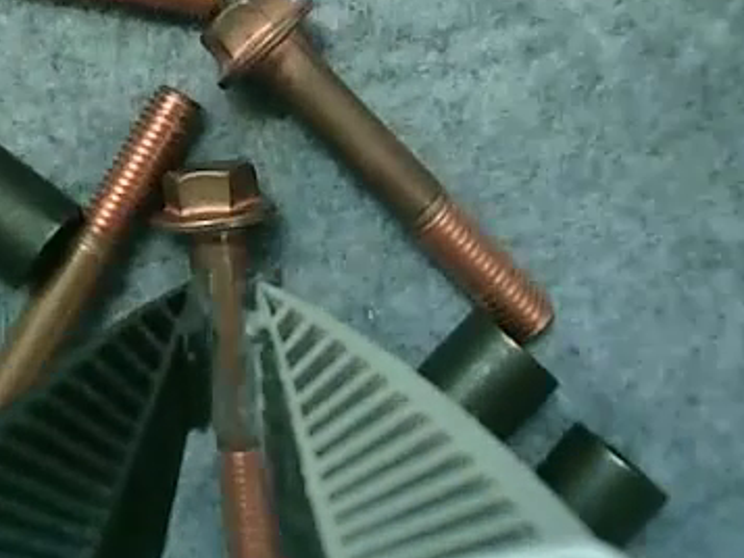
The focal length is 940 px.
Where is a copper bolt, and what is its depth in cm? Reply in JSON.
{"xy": [257, 42], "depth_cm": 14.5}
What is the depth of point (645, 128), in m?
0.161
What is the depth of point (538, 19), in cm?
16.0
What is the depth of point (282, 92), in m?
0.152
